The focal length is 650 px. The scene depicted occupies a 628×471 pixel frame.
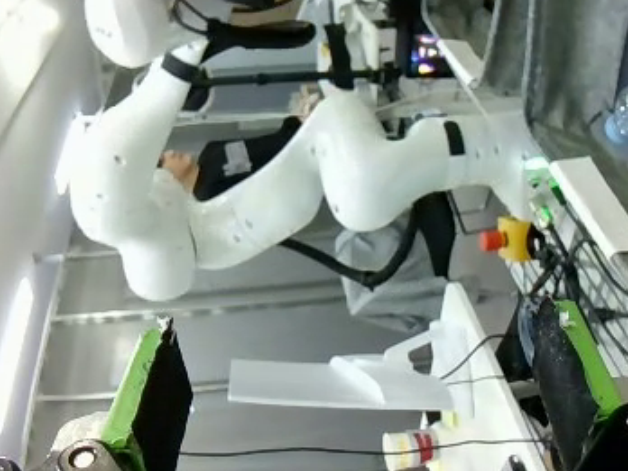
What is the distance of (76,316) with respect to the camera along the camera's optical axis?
361.4 cm

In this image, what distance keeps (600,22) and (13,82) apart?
3.45m

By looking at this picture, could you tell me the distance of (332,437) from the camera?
3380 mm

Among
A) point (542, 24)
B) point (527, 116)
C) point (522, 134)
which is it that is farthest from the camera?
point (522, 134)

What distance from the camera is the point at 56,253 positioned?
390.5 cm

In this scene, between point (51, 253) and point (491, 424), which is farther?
point (51, 253)

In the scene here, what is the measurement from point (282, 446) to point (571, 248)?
264.6 cm

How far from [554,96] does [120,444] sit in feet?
2.02

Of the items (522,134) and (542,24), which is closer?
(542,24)

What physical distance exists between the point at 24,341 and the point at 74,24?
264.6cm

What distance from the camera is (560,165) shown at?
0.57 metres

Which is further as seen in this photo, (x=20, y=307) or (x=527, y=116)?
(x=20, y=307)

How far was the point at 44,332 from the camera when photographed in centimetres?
344.1

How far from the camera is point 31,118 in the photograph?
3717 millimetres

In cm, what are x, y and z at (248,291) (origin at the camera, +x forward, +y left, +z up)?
(413.0, 41.5, -35.5)

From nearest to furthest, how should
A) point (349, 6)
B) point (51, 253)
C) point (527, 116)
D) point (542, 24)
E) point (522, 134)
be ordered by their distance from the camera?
point (542, 24) < point (527, 116) < point (522, 134) < point (349, 6) < point (51, 253)

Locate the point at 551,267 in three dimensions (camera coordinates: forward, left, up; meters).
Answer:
(1.006, -0.378, -0.056)

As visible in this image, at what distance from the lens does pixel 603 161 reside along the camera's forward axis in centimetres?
58.6

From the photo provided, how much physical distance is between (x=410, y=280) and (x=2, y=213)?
2103 millimetres

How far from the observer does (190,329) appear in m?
3.82

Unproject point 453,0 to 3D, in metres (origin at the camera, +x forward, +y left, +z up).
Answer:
(0.893, -0.202, 0.337)

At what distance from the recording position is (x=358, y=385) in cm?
113.3

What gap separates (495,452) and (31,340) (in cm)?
293.9
